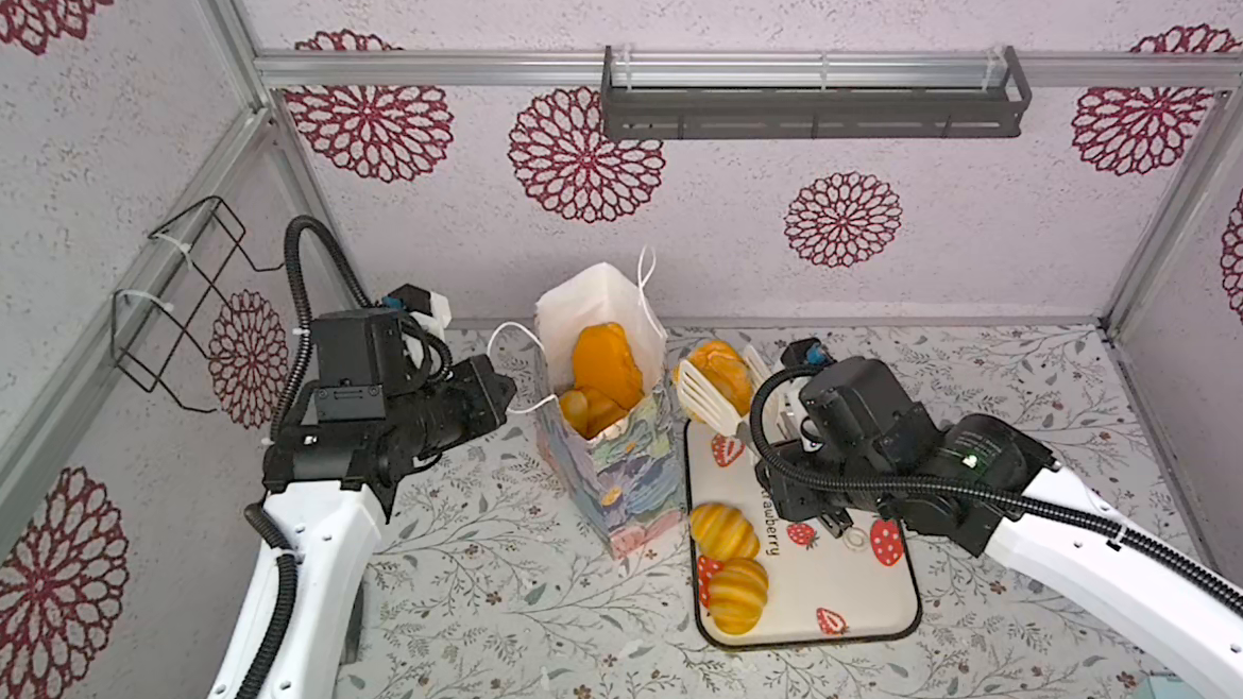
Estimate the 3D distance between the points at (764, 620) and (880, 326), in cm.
53.1
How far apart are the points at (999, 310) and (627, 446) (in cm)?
75.1
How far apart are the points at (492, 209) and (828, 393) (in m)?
0.74
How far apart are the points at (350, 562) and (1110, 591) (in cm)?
46.8
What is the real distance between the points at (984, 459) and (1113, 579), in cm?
10.1
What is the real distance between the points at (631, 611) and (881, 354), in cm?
55.2
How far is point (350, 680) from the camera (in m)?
0.89
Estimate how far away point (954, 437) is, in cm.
52.8
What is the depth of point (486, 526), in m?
1.02
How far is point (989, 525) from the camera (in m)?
0.49
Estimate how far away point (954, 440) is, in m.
0.53
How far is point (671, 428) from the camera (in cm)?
87.5
